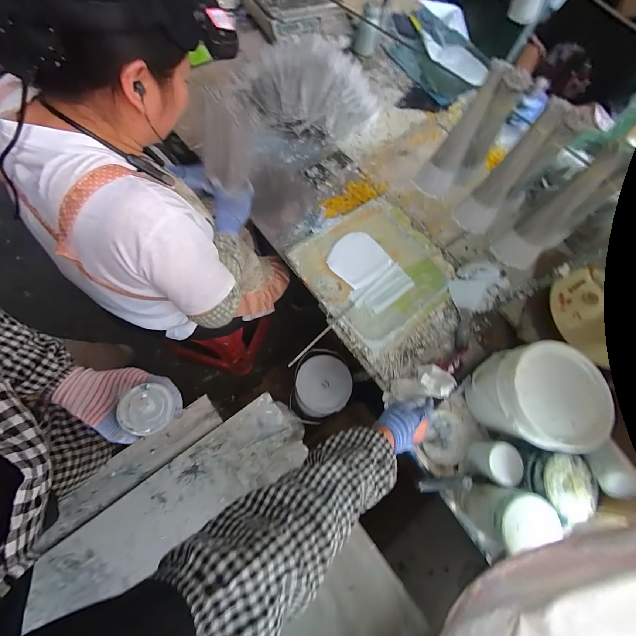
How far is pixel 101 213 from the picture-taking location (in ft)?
1.261

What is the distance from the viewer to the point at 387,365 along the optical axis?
0.702 meters

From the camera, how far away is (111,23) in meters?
0.302

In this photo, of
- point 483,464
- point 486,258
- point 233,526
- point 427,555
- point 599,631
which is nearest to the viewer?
point 233,526

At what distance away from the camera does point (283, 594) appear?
0.263 metres

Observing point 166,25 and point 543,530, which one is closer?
point 166,25

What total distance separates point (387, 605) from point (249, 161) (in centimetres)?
112.3

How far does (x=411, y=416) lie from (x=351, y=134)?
89.9 cm

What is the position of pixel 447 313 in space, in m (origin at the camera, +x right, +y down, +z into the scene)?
(0.351, -0.013, 0.766)

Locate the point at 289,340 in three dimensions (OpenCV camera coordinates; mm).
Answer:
(-128, 101, 1275)

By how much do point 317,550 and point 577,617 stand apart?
446 millimetres

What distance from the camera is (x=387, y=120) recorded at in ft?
3.274

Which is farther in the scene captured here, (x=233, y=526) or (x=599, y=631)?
(x=599, y=631)

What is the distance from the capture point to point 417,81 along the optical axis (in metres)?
1.045

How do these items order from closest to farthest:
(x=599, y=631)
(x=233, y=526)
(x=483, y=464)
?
(x=233, y=526), (x=599, y=631), (x=483, y=464)

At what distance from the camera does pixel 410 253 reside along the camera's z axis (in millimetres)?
800

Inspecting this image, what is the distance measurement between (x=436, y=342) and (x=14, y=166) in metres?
0.846

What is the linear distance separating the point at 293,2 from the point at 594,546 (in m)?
1.543

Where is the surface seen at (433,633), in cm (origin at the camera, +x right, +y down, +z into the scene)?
(21.0, 57.5, 51.4)

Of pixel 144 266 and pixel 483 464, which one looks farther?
pixel 483 464

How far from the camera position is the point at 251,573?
24.4cm

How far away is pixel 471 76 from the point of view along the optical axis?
105.5cm

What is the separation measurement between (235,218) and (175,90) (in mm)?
294
